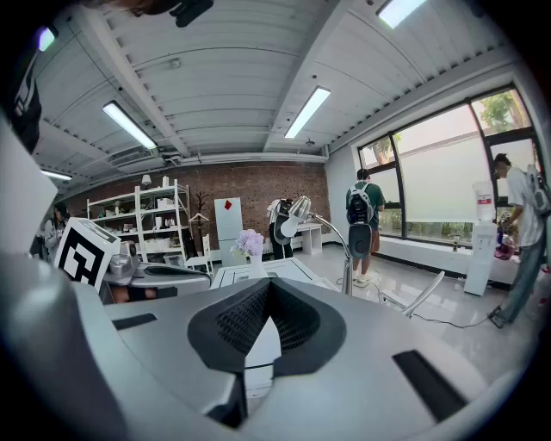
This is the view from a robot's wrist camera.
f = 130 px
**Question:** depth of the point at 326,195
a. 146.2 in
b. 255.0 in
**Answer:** a. 146.2 in

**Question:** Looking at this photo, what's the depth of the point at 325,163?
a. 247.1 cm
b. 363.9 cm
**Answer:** b. 363.9 cm

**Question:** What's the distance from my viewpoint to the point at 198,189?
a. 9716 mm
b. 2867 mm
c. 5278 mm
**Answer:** b. 2867 mm

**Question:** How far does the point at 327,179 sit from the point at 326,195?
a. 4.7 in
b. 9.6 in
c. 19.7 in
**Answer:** c. 19.7 in

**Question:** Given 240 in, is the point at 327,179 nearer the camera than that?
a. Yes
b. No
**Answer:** a. Yes

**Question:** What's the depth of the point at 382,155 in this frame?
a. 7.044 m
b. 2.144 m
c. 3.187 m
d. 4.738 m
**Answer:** b. 2.144 m

